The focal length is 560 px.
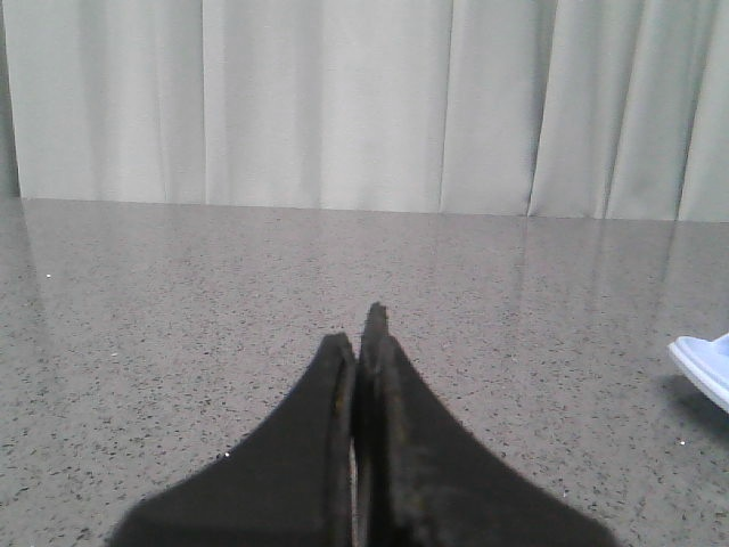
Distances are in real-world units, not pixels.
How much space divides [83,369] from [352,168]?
47.3 cm

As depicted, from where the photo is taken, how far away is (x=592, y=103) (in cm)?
70.7

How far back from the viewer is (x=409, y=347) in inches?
14.88

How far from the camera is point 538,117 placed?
718 mm

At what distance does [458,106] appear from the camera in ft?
2.355

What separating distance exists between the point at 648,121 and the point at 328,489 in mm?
773

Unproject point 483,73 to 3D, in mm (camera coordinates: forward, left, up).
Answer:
(705, -148, 219)

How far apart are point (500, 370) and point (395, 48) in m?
0.480

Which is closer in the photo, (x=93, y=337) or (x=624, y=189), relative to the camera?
(x=93, y=337)

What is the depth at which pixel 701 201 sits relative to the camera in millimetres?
745

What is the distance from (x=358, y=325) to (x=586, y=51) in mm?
488

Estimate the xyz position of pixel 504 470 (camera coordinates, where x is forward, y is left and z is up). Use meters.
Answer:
(0.072, -0.018, -0.028)

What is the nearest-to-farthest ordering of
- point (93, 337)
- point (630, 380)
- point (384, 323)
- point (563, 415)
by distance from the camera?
point (384, 323), point (563, 415), point (630, 380), point (93, 337)

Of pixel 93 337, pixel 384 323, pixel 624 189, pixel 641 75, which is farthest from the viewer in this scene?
pixel 624 189

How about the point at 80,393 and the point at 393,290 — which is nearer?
the point at 80,393

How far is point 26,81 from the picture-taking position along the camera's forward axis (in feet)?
2.366

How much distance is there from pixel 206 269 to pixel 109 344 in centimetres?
15.7

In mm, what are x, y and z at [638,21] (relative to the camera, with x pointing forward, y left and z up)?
(681, -330, 274)

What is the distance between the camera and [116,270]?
1.677 ft

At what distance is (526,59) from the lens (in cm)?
69.8

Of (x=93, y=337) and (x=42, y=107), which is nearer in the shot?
(x=93, y=337)

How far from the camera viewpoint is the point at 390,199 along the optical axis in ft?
2.496

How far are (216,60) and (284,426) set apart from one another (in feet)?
2.308
